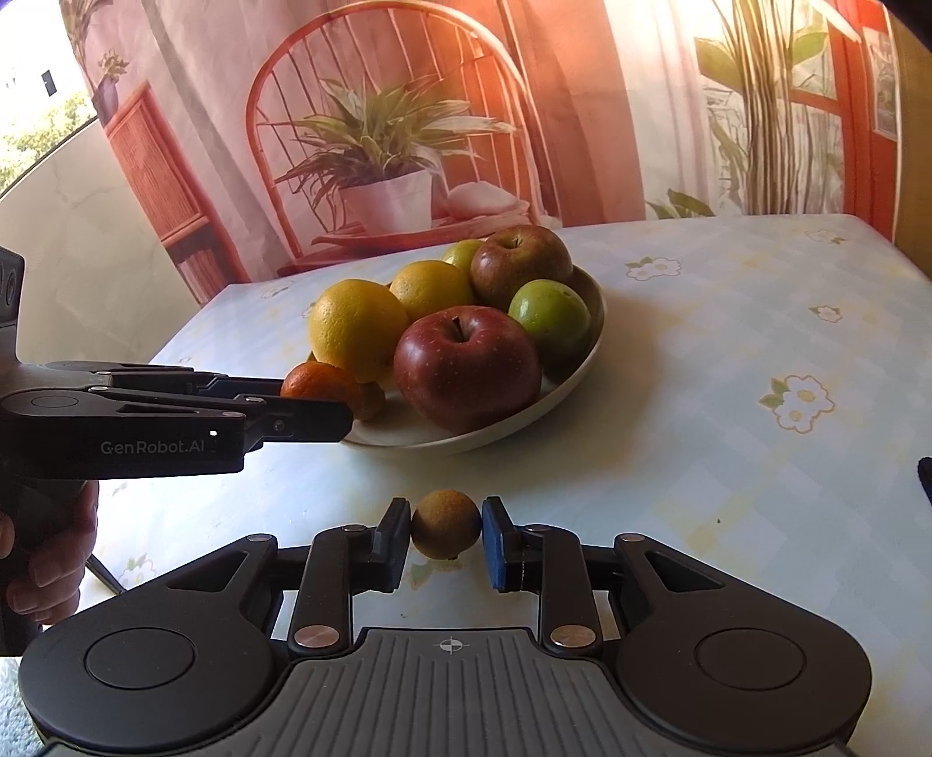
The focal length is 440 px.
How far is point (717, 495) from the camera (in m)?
0.155
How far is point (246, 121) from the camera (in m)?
0.481
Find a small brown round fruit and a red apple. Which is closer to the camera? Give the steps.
Small brown round fruit: at (444, 522), depth ≈ 12.9 cm
Red apple: at (467, 366), depth ≈ 18.0 cm
Compare the depths: 12.9 < 18.0
Closer: small brown round fruit
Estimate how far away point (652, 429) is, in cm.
19.2
